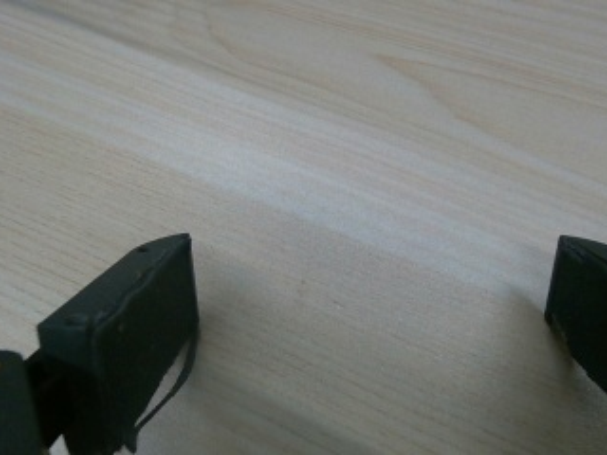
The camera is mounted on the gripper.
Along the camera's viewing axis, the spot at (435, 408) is 9.1cm out.
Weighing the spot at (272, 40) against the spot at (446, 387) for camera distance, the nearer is the spot at (446, 387).
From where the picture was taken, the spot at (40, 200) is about 12.5cm away.
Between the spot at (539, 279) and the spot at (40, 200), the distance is 14.1cm.
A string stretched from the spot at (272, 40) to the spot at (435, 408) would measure 13.2cm.
